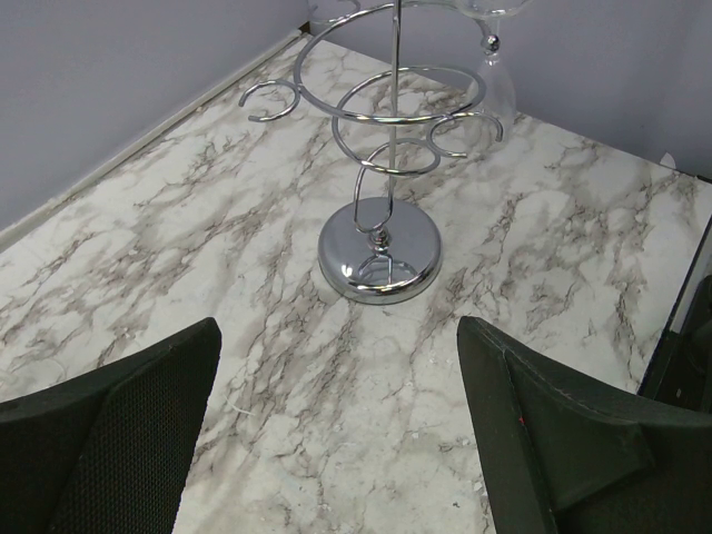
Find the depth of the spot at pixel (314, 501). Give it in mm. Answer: 381 millimetres.
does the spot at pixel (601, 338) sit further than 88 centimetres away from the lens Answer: Nope.
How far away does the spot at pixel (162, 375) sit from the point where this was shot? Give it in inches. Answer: 4.1 inches.
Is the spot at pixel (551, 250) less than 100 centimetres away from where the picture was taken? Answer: Yep.
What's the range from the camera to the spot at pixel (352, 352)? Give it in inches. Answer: 18.0 inches.
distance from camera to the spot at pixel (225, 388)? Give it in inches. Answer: 17.4 inches.
